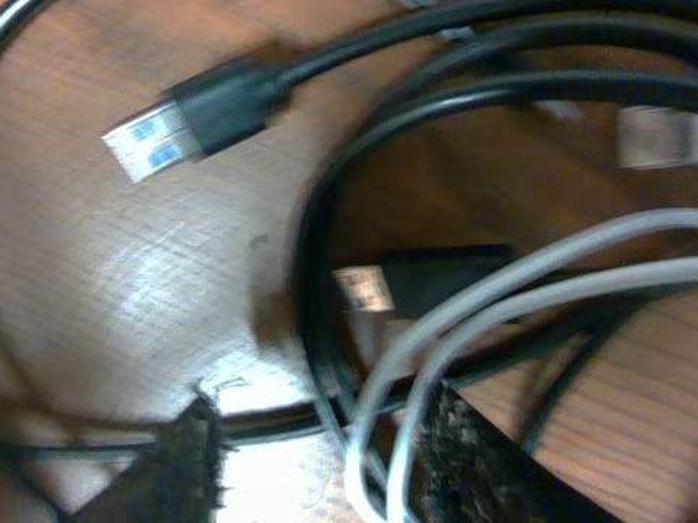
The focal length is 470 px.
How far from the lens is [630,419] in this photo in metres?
0.122

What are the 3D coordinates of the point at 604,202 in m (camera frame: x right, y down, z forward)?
(0.056, -0.013, 0.109)

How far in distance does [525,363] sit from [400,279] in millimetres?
41

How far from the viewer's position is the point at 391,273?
0.344ft

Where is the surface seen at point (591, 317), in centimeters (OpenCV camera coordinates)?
(5.6, 1.3, 11.5)

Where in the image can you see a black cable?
[313,320]

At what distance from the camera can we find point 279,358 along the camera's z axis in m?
0.119

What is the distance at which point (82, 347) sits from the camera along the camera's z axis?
11.9 cm

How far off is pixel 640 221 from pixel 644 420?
0.167 ft

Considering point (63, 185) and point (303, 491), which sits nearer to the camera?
point (63, 185)

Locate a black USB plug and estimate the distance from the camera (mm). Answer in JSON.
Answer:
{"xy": [175, 132], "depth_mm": 104}

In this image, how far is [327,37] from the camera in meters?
0.100

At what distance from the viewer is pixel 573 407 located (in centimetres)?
12.2

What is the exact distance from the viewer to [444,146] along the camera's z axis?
10.6 centimetres

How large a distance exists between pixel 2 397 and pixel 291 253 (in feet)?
0.304

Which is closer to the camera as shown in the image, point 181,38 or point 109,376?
point 181,38

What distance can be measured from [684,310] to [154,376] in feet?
0.426

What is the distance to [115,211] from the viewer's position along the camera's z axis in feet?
0.360
